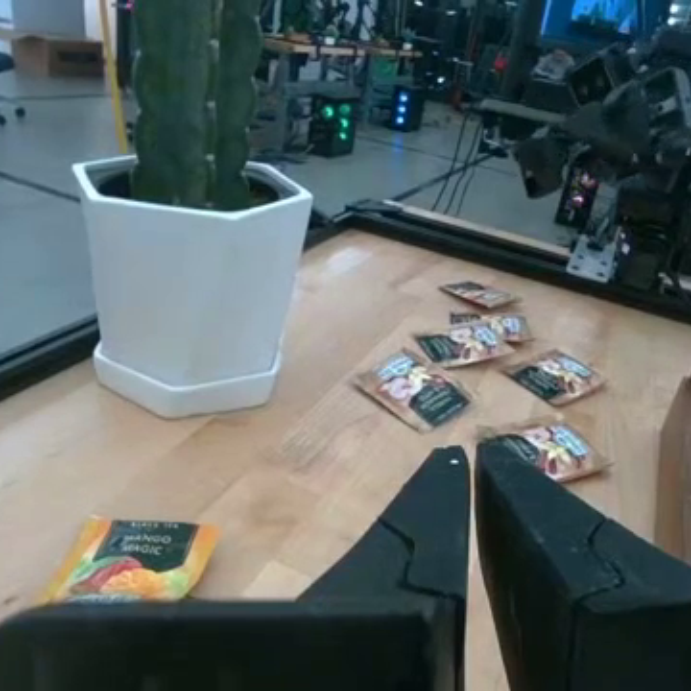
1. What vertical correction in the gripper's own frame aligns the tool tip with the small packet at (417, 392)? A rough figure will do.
down by 135 millimetres
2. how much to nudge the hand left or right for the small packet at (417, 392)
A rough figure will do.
left by 5 millimetres
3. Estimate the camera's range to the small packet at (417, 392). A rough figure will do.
473 millimetres
